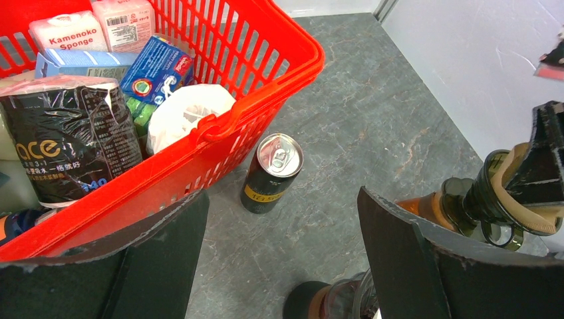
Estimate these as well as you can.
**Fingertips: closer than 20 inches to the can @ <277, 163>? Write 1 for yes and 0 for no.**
1

